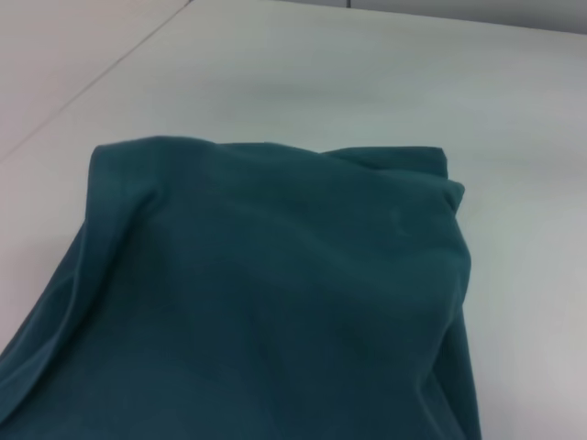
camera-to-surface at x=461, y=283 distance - 28.5 cm.
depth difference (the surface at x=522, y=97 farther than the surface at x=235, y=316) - 21.9 cm.
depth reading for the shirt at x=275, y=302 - 25.8 cm.
